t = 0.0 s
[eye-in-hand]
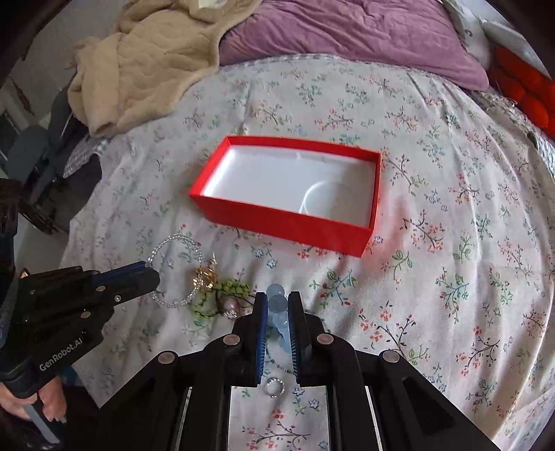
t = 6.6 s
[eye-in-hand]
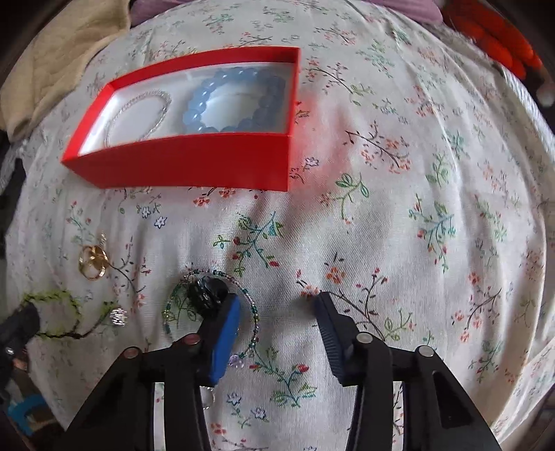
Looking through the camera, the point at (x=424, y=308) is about 11.3 centimeters away.
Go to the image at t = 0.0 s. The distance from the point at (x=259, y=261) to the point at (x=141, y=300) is 16.0 centimeters.
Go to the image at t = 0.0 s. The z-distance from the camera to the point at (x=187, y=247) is 23.9 centimeters.
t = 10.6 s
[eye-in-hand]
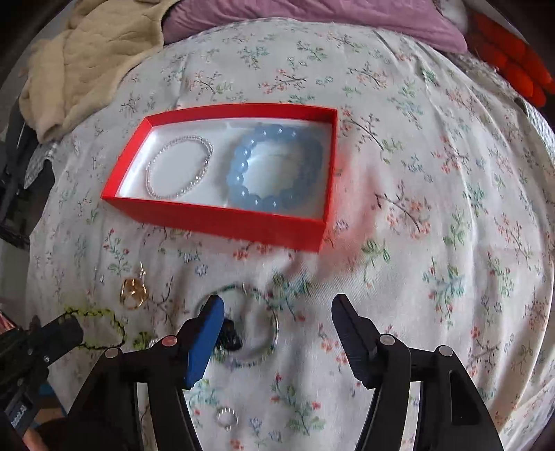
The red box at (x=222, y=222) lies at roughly 13.0 centimeters from the camera.
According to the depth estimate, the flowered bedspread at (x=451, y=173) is 15.5 centimeters from the camera.
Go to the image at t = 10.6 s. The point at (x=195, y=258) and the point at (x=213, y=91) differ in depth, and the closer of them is the point at (x=195, y=258).
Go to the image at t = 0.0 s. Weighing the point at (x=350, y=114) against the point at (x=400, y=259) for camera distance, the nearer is the point at (x=400, y=259).
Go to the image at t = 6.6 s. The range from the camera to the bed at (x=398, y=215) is 12.5 centimeters.
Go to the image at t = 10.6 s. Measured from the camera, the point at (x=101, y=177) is 20.7 centimeters away.
